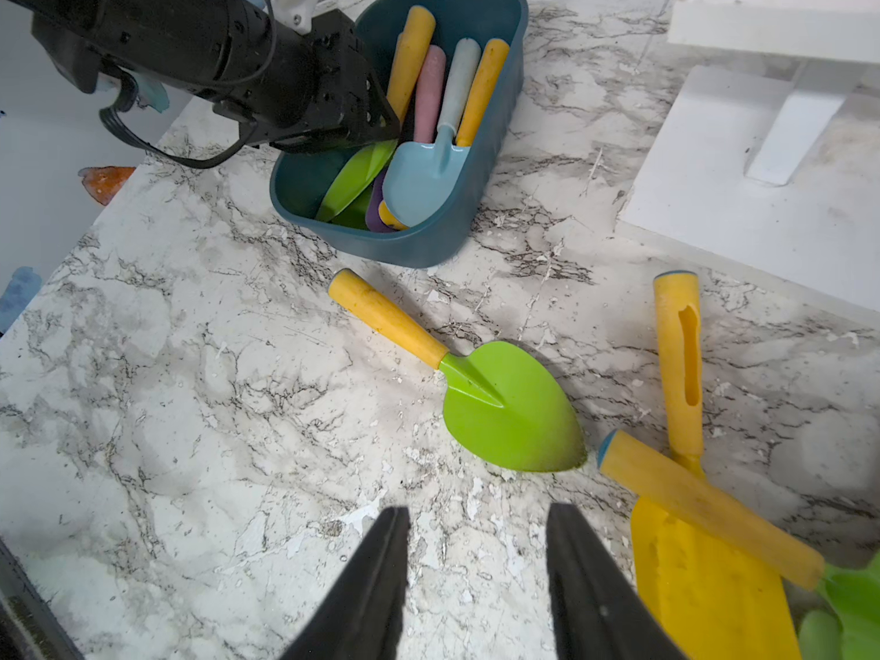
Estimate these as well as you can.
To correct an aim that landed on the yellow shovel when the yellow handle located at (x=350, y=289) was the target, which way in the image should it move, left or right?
left
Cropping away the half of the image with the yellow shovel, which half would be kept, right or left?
left
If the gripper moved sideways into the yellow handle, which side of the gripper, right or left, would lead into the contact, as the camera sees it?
left
